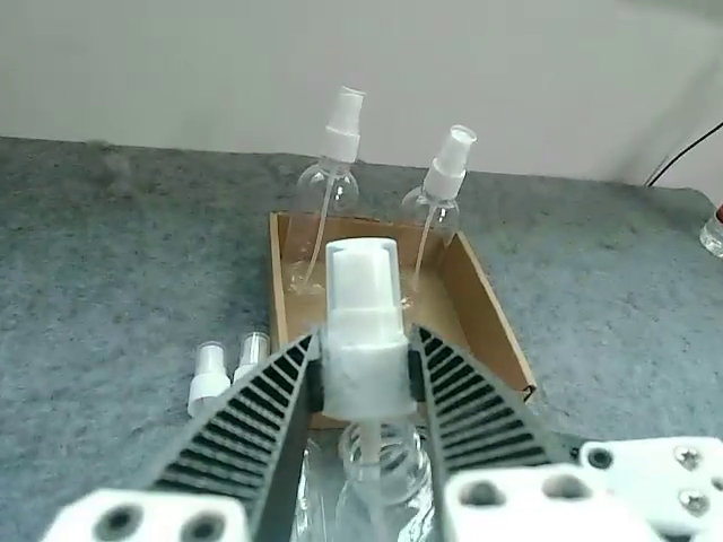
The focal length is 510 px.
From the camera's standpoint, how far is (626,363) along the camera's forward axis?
0.46m

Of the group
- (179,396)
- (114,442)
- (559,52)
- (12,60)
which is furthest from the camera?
(559,52)

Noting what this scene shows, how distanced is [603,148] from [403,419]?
0.68 m

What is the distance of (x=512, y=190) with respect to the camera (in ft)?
2.07

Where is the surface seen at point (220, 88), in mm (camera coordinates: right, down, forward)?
(-146, -189, 535)

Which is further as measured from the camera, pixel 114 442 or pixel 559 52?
pixel 559 52

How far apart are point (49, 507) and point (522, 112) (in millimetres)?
604

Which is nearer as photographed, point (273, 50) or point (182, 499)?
point (182, 499)

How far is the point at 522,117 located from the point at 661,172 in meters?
0.26

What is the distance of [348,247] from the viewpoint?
131 mm

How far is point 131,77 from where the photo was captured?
510mm

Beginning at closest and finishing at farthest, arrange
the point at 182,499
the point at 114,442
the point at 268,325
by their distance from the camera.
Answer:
1. the point at 182,499
2. the point at 114,442
3. the point at 268,325

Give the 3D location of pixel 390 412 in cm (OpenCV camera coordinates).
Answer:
(0.7, 3.5, 12.7)

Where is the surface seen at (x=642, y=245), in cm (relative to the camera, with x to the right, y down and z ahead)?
(33.3, -2.9, 60.6)

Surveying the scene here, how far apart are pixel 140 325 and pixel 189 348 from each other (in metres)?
0.04

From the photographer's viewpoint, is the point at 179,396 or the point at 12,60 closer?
the point at 179,396

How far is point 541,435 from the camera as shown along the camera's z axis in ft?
0.29

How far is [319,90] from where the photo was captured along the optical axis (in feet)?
1.83

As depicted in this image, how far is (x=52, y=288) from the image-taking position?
373 mm

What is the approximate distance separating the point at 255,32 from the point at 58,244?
0.896 ft

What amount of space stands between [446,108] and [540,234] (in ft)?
0.60

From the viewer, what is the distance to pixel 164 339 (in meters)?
0.36

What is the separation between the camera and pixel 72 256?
400 mm
